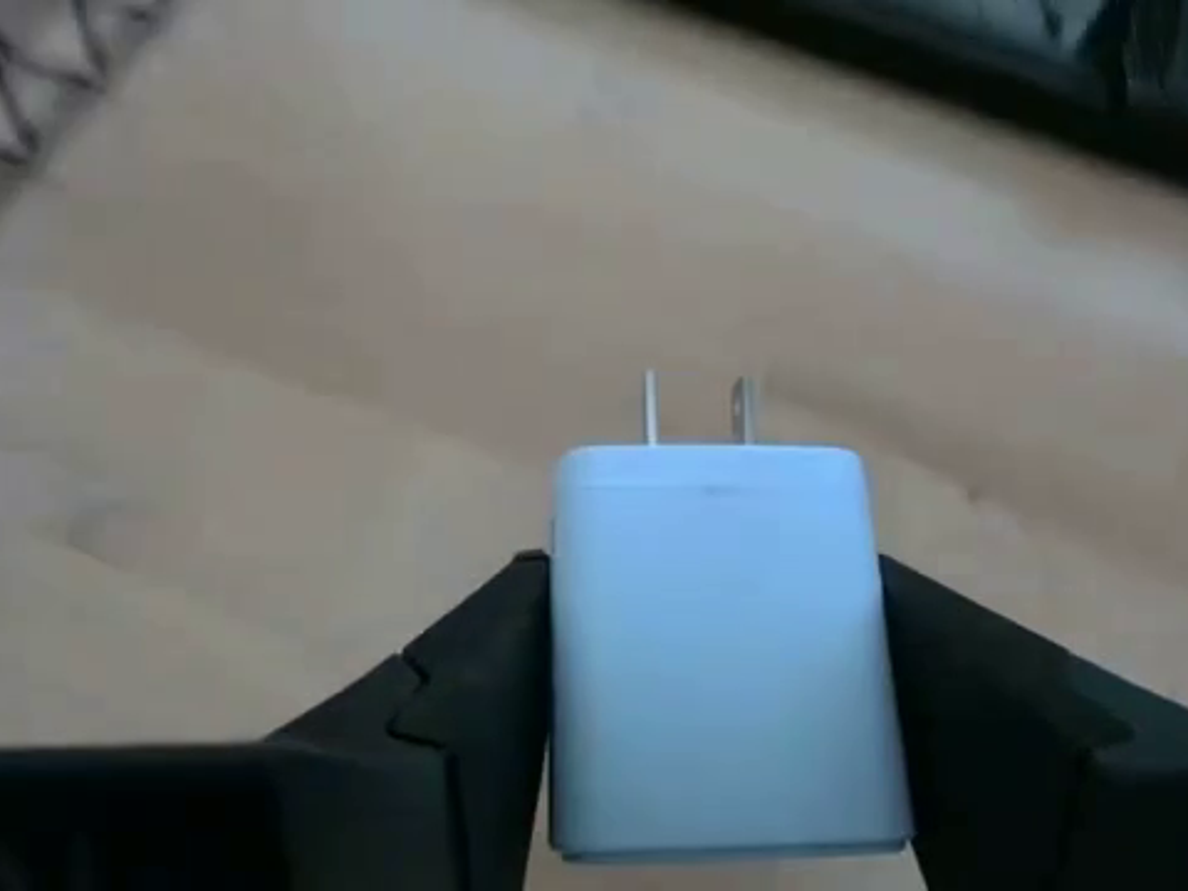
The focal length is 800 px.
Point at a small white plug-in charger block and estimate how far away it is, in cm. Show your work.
Location: (723, 738)
Edge pixels: (553, 617), (884, 617)
Size in pixels = 884 - 553 = 331 px
Real size: about 3.7 cm
Depth = focal length * real size / size in pixels = 800 * 3.7 / 331 = 8.9 cm
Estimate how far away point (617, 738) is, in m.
0.084
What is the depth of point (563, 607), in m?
0.090
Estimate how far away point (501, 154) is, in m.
0.202
